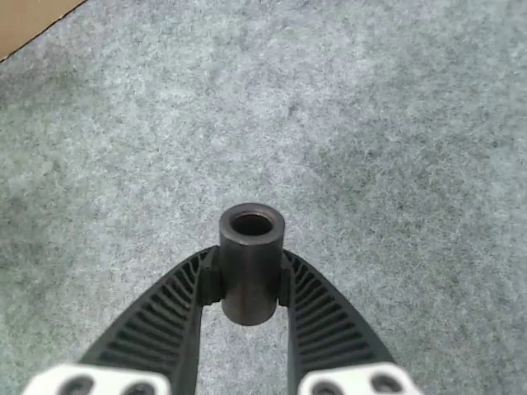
* **the dark metal sleeve at pixel (251, 262) estimated length:** 4.3 centimetres
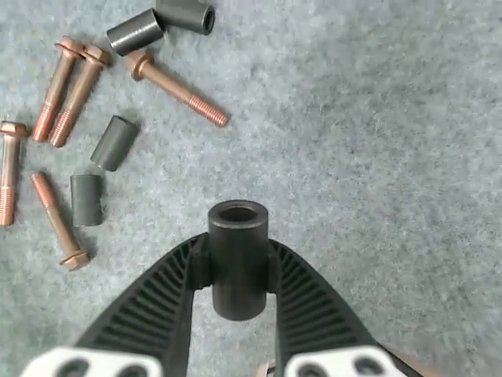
* **the black sleeve at pixel (237, 231) estimated length:** 4.3 centimetres
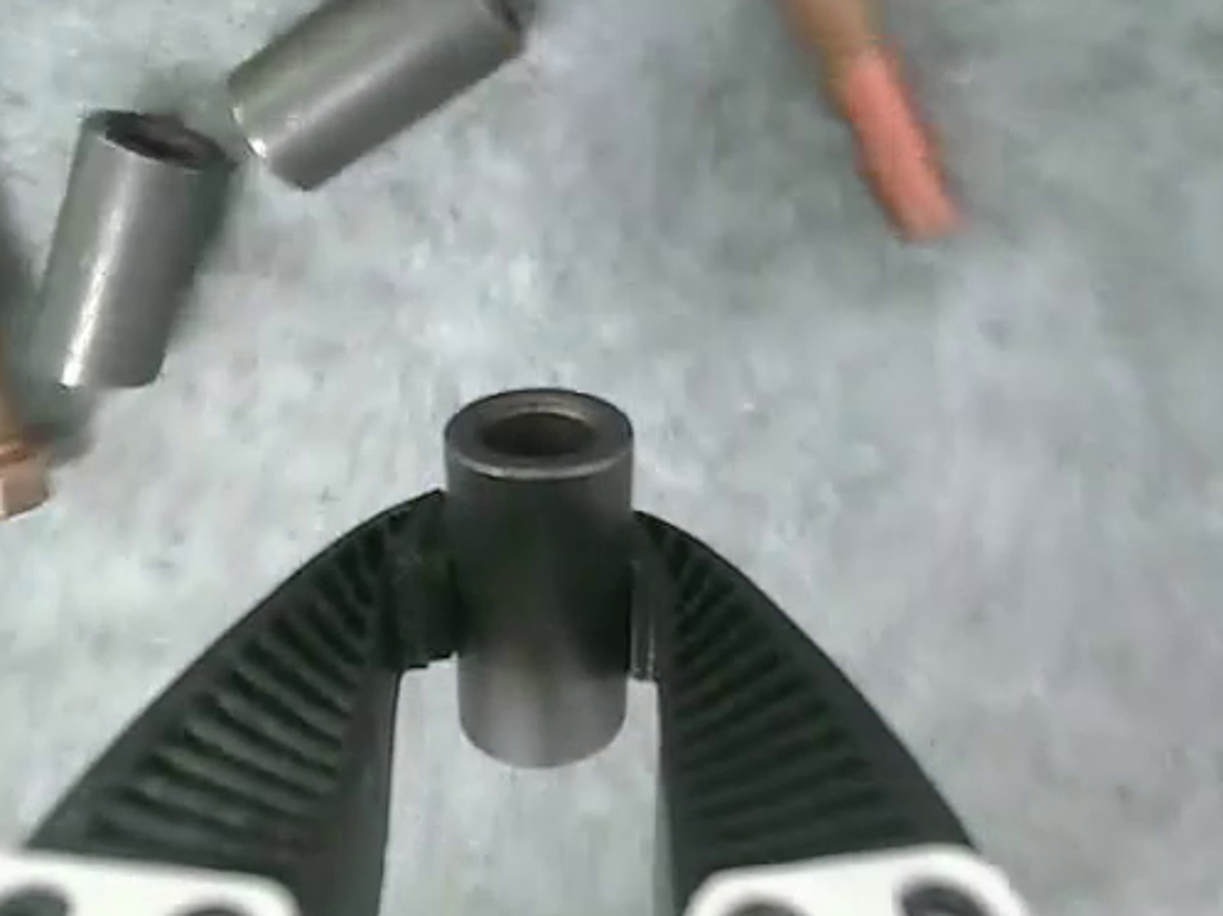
* **the dark upright sleeve at pixel (541, 485) estimated length:** 4.3 centimetres
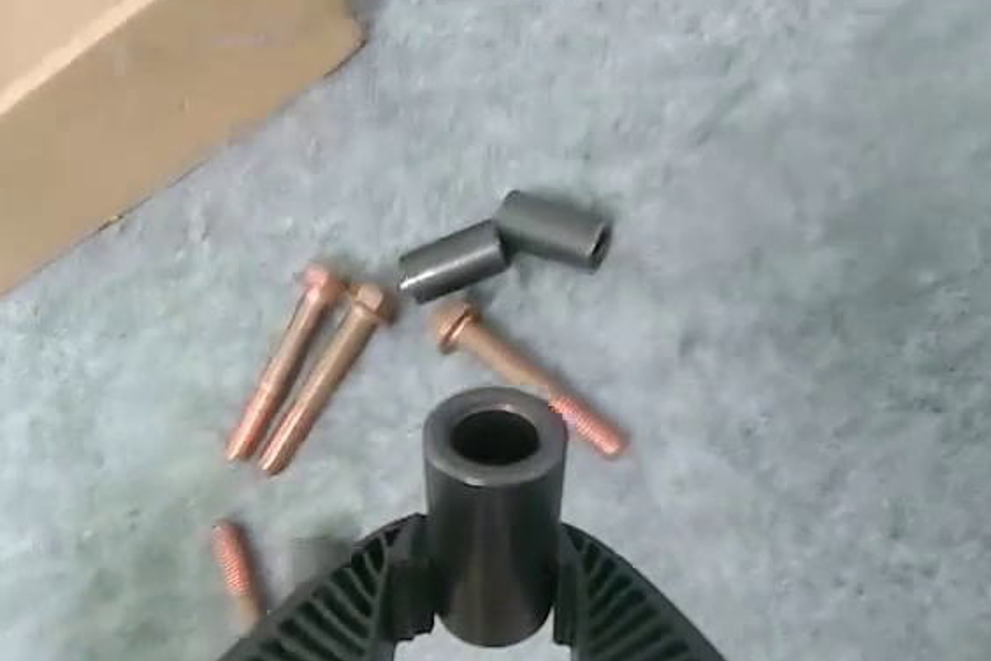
* **the dark sleeve at pixel (492, 512) estimated length:** 4.2 centimetres
